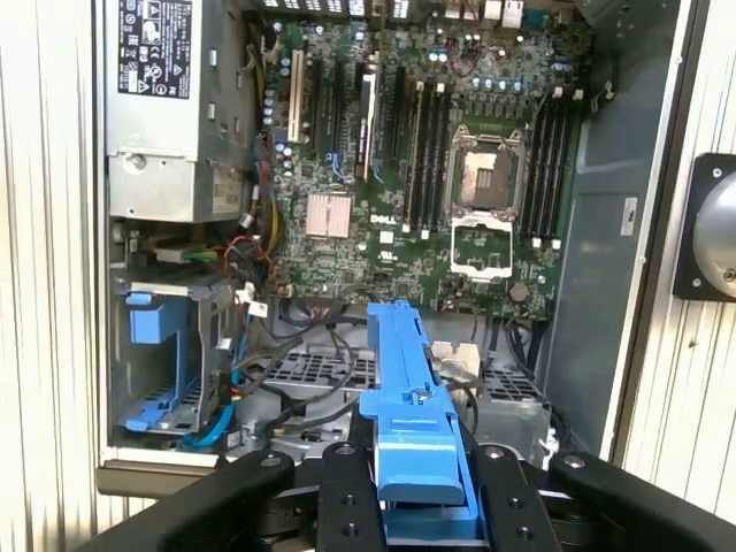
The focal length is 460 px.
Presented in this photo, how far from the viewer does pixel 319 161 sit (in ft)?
1.55

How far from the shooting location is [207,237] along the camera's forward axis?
1.499ft

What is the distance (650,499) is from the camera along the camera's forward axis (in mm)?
93

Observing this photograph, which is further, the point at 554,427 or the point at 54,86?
the point at 54,86

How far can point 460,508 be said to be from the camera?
0.10 m

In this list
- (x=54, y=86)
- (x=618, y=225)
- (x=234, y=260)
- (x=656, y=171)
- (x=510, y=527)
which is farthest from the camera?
(x=54, y=86)

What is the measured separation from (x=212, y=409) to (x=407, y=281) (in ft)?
0.77

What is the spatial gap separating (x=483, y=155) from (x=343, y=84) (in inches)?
6.31

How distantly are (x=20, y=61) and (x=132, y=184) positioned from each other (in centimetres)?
30.0

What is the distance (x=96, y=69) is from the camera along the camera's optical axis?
1.037ft

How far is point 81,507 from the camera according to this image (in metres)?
0.57

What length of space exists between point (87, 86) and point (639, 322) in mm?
443

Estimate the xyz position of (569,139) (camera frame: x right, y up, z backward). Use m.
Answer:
(0.210, 0.149, -0.471)

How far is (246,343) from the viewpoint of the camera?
1.448 feet

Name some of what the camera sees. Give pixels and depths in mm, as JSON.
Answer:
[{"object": "motherboard", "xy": [426, 173], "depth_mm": 473}]

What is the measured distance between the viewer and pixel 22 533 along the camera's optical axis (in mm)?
572

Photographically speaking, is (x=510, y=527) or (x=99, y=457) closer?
(x=510, y=527)

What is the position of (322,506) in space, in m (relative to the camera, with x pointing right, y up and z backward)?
(-0.009, -0.043, -0.087)
